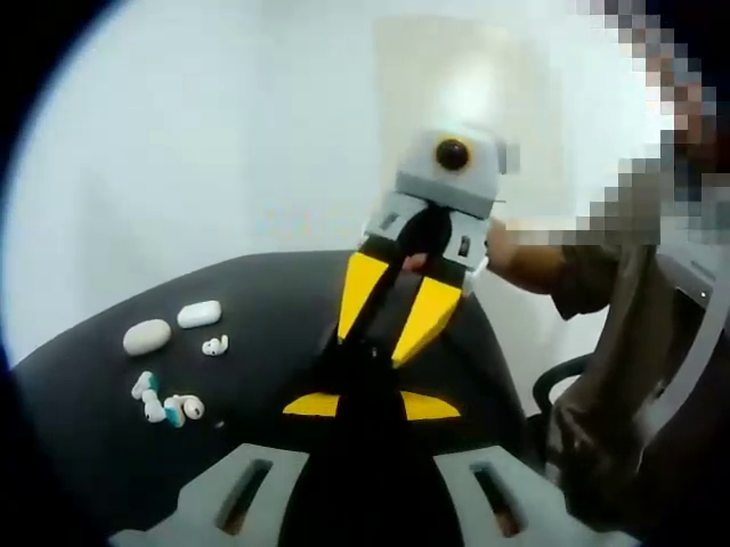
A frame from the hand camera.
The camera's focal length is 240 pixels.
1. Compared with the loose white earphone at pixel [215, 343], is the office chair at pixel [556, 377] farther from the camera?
yes
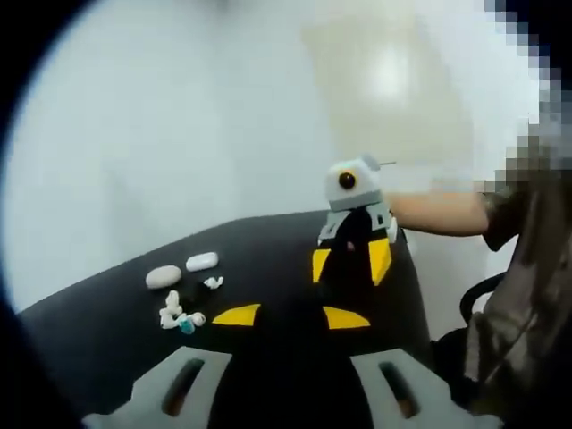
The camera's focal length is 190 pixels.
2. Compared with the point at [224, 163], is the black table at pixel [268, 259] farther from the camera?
no
